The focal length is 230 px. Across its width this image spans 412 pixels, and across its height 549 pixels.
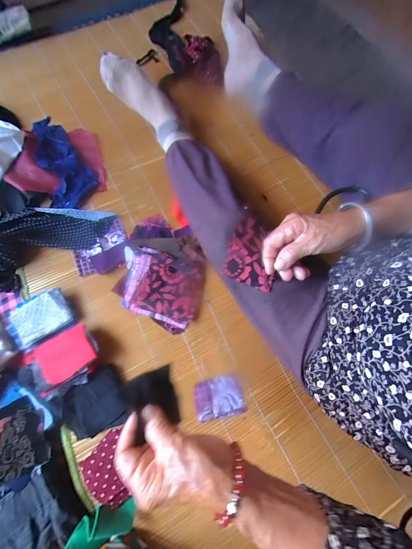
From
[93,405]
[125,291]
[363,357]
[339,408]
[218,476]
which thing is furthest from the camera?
[125,291]

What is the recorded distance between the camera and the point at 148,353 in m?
0.39

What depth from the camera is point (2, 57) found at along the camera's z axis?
55.8 centimetres

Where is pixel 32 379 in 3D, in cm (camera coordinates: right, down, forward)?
(-26.2, 15.8, 34.2)

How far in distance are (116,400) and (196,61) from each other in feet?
2.52

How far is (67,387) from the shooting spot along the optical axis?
338mm

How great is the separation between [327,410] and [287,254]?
23.0cm

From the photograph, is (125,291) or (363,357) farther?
(125,291)

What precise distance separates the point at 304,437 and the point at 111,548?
0.31m

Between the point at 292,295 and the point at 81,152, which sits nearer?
the point at 292,295

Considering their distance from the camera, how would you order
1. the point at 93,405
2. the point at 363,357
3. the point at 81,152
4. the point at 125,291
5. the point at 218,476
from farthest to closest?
the point at 81,152 > the point at 125,291 > the point at 93,405 > the point at 363,357 > the point at 218,476

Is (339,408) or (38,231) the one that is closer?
(339,408)

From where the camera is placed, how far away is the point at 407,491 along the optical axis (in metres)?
0.35

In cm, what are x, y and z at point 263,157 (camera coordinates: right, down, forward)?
(13.3, -27.0, 52.1)

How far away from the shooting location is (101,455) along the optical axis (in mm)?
324

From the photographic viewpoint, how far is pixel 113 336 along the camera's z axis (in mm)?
388

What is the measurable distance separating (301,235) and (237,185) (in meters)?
0.24

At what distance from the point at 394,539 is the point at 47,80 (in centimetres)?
95.9

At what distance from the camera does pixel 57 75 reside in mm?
549

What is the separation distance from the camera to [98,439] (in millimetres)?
338

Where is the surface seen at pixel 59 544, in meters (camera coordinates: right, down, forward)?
(-0.199, 0.367, 0.308)

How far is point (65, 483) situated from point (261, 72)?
0.92 meters

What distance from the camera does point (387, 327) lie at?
0.22 meters
